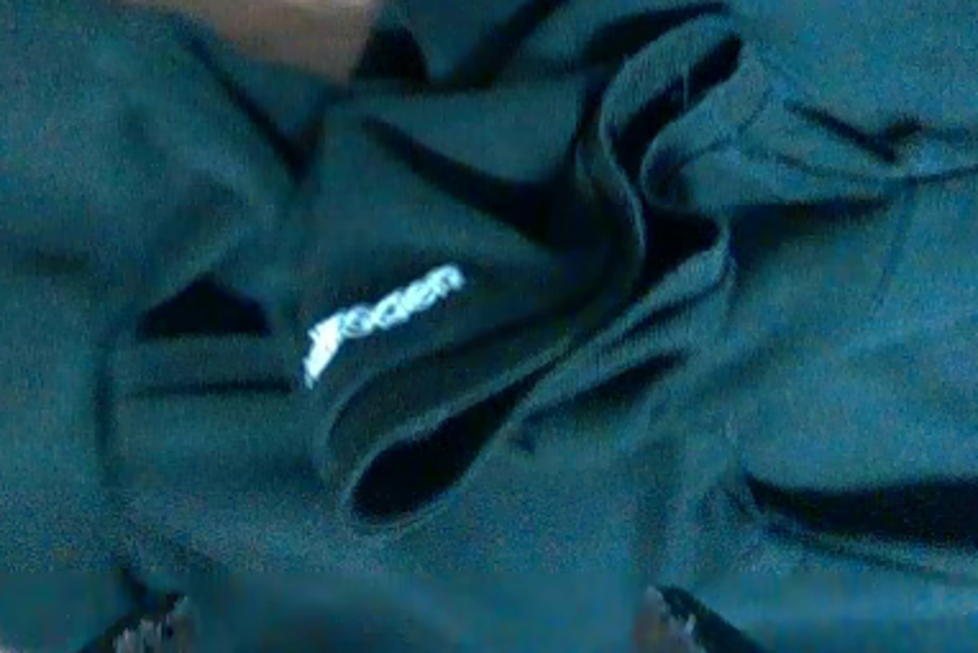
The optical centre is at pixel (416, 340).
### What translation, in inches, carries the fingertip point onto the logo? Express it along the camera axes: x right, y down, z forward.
(-0.5, -1.4, 3.2)

